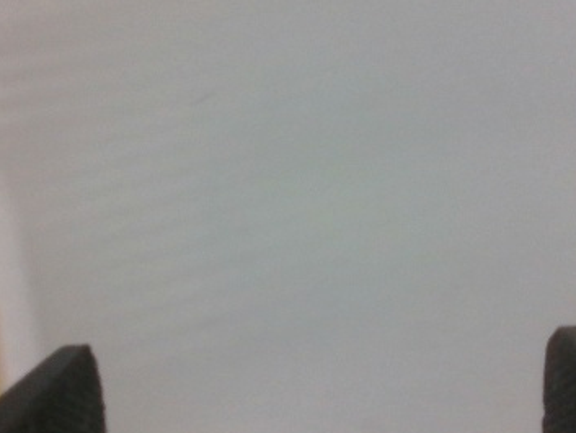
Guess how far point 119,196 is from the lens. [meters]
0.467 meters
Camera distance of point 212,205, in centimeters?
46.9 centimeters
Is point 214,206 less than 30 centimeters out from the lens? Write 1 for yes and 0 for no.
0
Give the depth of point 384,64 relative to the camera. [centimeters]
51.7 centimeters
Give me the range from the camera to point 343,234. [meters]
0.469 meters
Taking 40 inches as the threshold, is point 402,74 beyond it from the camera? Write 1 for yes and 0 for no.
0
